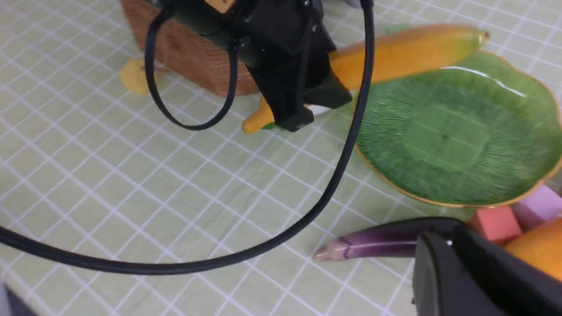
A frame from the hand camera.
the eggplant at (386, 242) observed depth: 41.6 centimeters
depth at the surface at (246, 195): 50.0 centimeters
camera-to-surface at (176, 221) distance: 48.9 centimeters
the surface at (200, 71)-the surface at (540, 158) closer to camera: The surface at (540, 158)
